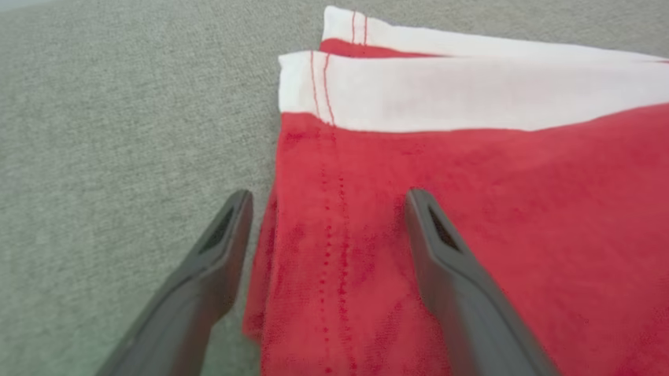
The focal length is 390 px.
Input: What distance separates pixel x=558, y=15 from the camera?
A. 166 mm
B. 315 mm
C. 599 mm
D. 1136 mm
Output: A.
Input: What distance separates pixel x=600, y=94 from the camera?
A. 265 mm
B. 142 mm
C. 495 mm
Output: B.
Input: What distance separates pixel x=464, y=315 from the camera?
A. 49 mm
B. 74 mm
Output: B.
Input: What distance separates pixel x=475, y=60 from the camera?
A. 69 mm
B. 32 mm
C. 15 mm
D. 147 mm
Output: D.
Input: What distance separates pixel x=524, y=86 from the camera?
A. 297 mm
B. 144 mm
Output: B.
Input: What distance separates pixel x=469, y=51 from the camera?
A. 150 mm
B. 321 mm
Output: A.
